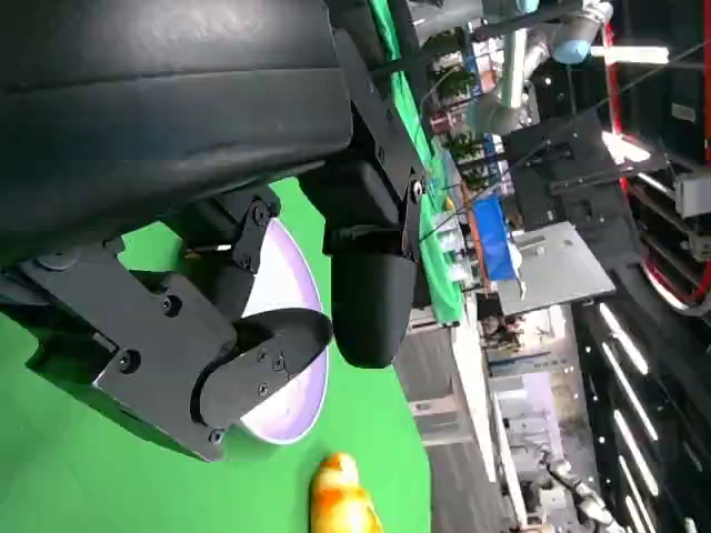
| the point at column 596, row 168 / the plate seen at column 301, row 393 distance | 7.9 feet |
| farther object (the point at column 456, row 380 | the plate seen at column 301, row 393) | the point at column 456, row 380 |
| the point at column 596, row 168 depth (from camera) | 7.6 feet |
